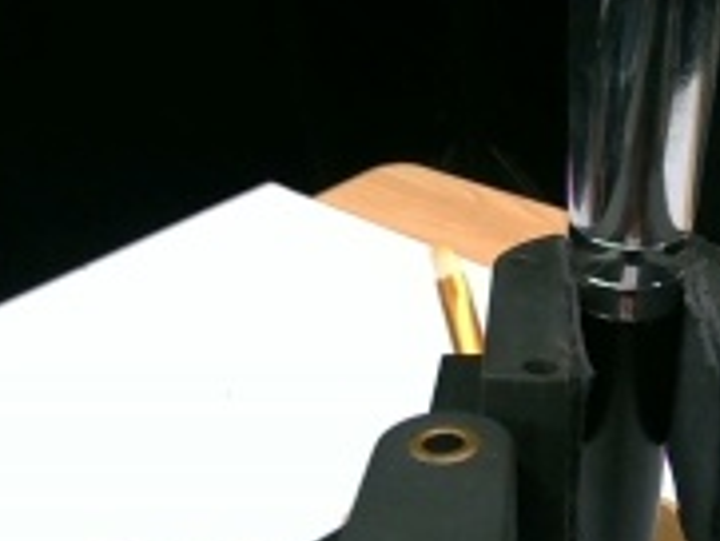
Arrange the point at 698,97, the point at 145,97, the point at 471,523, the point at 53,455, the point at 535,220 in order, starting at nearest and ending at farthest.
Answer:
the point at 471,523
the point at 698,97
the point at 53,455
the point at 535,220
the point at 145,97

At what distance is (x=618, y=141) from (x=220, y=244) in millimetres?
422

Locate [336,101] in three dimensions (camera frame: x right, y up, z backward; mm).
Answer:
(-28, 247, -1291)

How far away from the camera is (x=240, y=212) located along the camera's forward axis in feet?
1.727

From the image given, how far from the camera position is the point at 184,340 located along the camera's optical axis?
0.416 meters

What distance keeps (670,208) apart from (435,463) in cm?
3.9

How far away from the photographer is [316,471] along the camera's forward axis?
32.1 centimetres

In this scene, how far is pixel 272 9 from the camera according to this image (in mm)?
1192

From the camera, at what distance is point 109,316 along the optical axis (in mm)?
447

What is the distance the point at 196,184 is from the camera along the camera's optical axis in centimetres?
116.4

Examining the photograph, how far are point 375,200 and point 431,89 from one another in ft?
2.986

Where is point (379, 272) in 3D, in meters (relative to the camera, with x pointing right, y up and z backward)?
(0.012, -0.001, -0.440)

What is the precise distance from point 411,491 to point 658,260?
41mm

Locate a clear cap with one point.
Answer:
(654, 45)

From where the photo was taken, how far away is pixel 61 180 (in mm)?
1044

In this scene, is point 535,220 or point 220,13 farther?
point 220,13

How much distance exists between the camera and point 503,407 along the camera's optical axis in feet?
0.237

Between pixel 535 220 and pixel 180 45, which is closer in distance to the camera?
pixel 535 220
